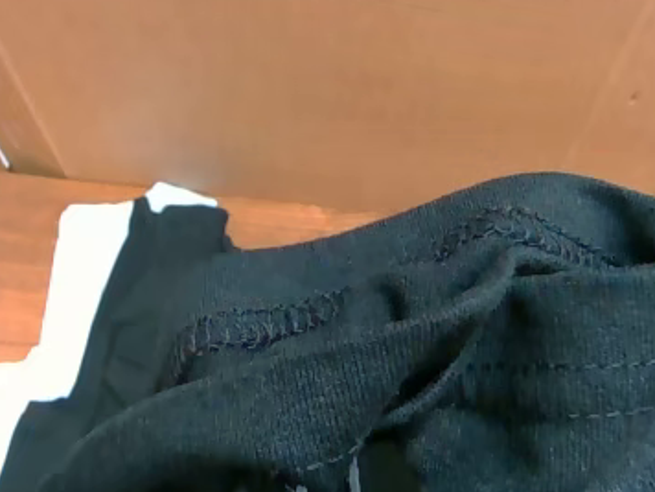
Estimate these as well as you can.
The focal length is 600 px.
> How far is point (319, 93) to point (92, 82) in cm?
27.1
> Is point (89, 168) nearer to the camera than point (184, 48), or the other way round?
point (184, 48)
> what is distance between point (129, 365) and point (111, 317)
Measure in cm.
7.0
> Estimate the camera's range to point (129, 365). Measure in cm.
65.8
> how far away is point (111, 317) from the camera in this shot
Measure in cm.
69.6
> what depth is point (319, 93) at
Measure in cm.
67.0
